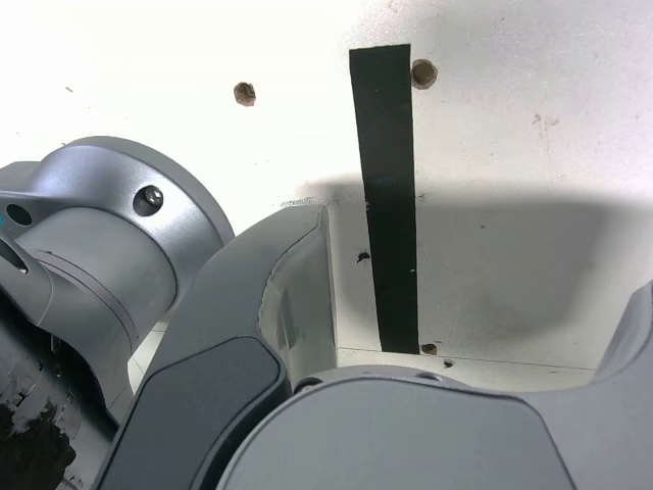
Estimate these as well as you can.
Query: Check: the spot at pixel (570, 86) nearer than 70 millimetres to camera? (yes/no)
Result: No
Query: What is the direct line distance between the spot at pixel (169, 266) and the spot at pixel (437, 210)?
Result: 117 millimetres
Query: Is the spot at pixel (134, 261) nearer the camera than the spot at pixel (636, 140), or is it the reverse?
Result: The spot at pixel (636, 140)
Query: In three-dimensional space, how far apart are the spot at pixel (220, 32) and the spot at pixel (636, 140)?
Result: 142 millimetres
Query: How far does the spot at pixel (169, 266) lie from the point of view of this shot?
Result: 176 millimetres
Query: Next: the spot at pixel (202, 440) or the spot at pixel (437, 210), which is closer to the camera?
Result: The spot at pixel (202, 440)
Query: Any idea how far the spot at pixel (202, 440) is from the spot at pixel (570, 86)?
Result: 139 millimetres
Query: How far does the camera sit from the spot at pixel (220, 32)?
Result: 136 millimetres
